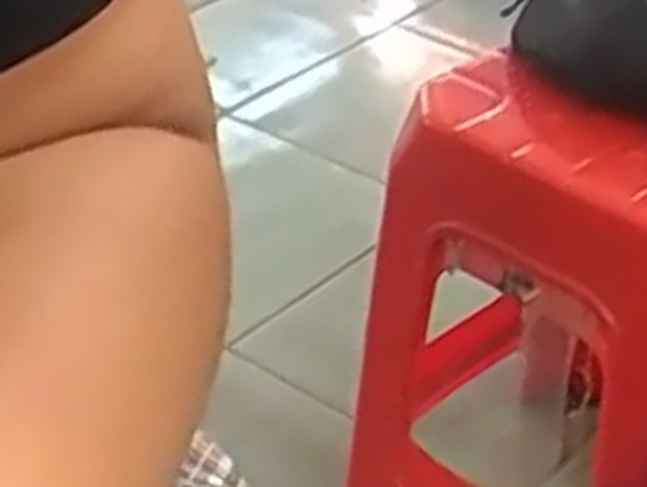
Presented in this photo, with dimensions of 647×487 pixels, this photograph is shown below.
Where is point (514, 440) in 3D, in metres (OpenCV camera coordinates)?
(0.212, 0.219, 1.373)

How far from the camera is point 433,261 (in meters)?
0.948

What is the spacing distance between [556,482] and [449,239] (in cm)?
49.4

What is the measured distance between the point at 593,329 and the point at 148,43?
0.604 m

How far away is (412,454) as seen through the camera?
40.41 inches

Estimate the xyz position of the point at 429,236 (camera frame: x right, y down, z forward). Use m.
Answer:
(0.080, -0.005, 0.941)

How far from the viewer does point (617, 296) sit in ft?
2.633

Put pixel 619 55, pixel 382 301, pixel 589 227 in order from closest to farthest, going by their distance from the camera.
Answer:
pixel 589 227 → pixel 619 55 → pixel 382 301

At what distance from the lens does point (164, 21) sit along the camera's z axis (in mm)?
282

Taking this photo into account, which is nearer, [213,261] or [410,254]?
[213,261]

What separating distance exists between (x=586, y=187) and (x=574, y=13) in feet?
0.628

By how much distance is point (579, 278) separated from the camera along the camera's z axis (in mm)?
826

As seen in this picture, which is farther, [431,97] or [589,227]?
[431,97]

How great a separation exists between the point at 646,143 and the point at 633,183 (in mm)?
30

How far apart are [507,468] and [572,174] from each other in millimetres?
646

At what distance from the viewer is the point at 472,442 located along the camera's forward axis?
140.9cm

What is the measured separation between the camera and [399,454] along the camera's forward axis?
1.039 meters

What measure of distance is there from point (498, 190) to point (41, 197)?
63.0cm

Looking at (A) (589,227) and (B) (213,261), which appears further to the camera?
(A) (589,227)

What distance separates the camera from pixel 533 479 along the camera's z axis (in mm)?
1369

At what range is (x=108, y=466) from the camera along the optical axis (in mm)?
222

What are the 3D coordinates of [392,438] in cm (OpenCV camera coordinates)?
(5.8, 16.5, 104.9)

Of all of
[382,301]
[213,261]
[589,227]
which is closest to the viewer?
[213,261]
